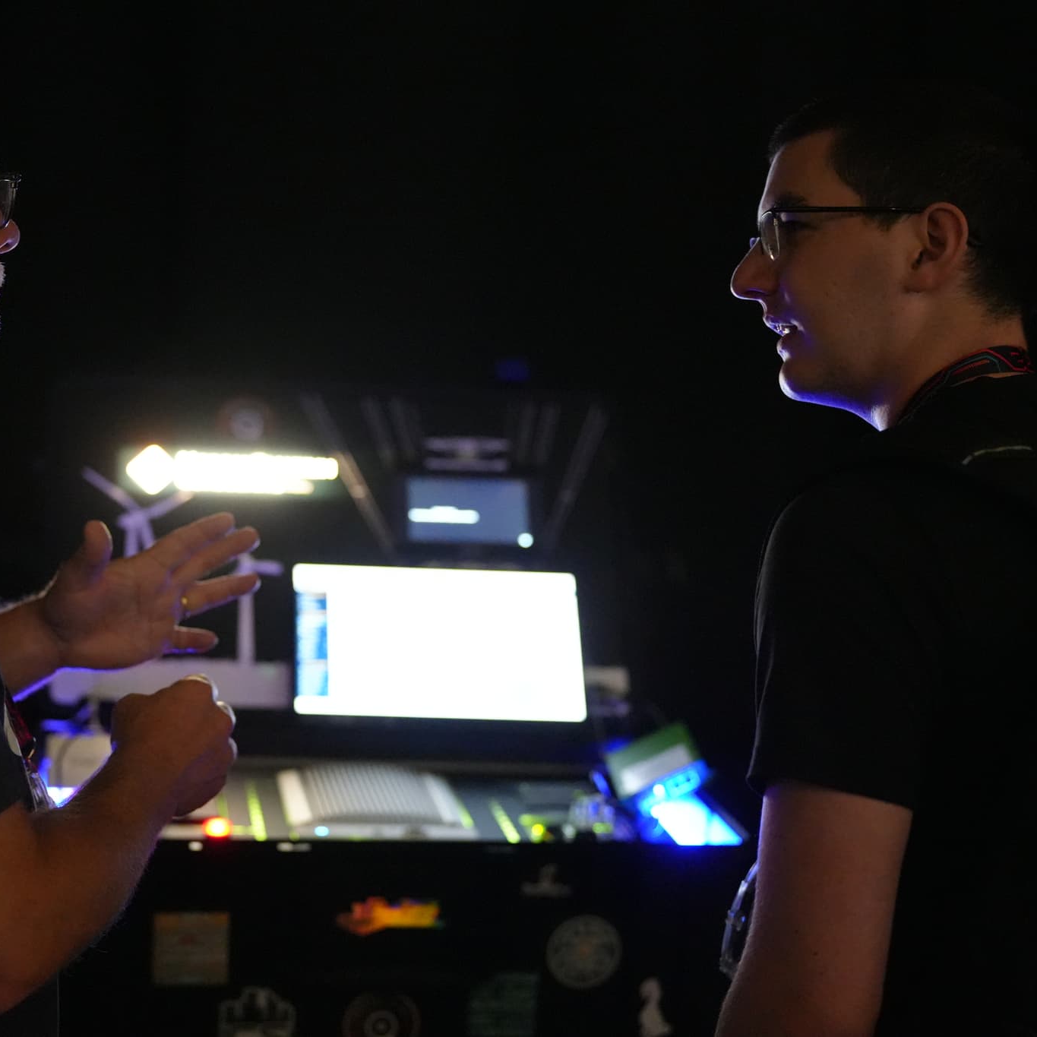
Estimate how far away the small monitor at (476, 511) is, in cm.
241.0
